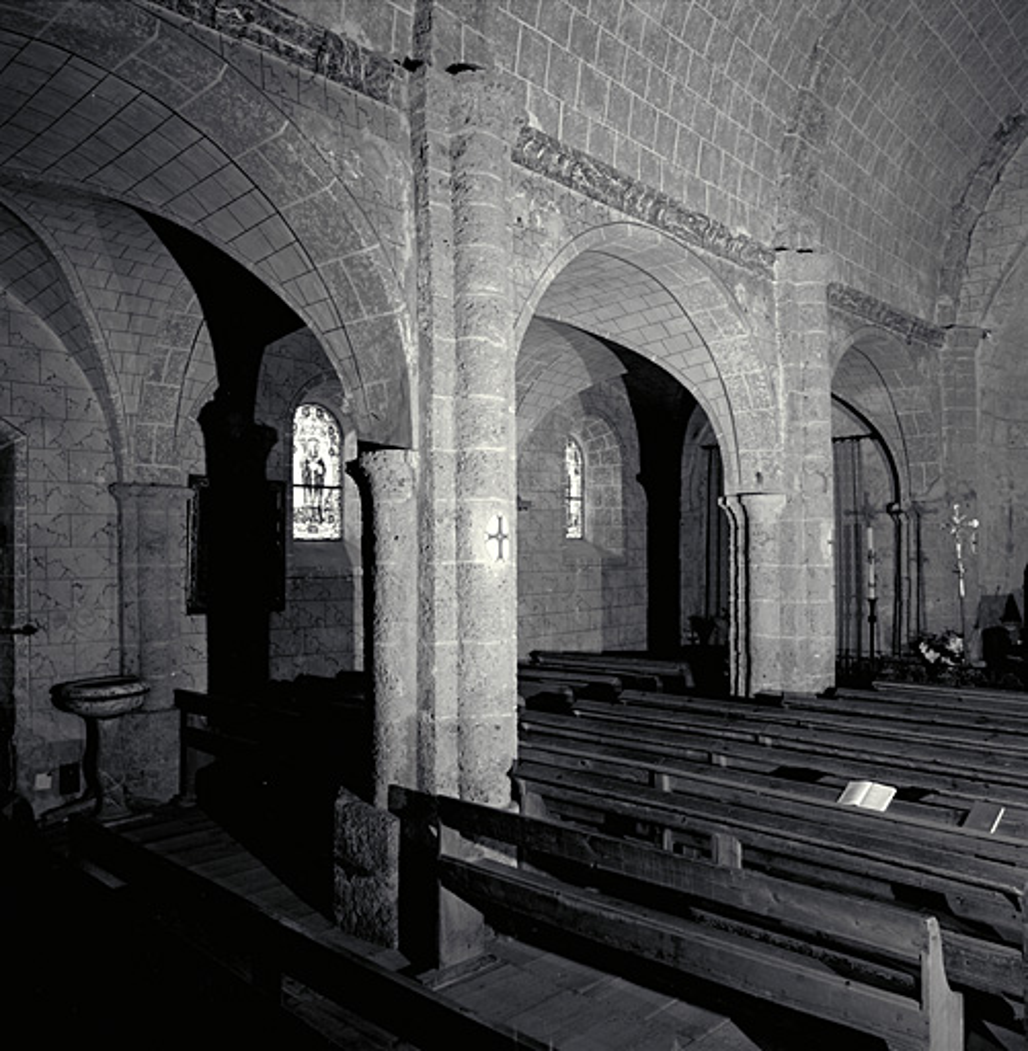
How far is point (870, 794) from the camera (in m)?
5.141
